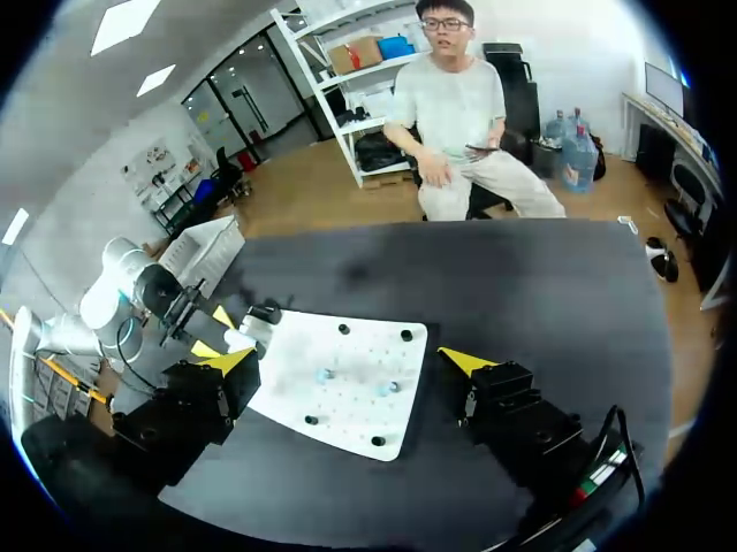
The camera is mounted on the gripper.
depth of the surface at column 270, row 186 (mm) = 3083
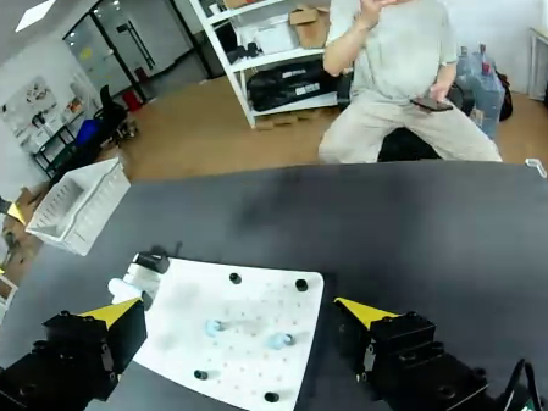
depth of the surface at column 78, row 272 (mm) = 409
